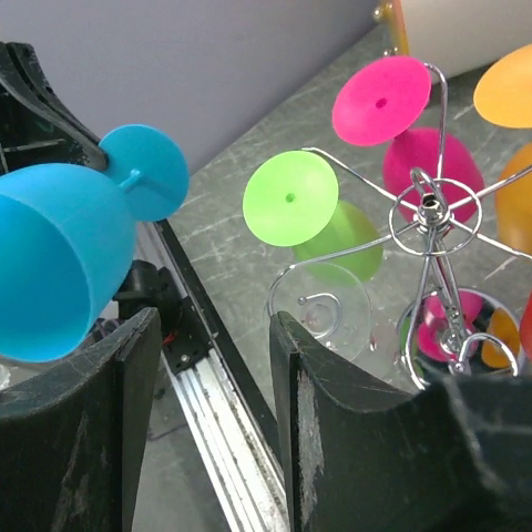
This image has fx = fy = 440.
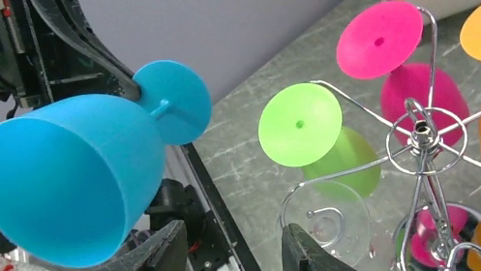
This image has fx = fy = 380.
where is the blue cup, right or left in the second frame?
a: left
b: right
a
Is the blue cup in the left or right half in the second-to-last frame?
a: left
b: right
a
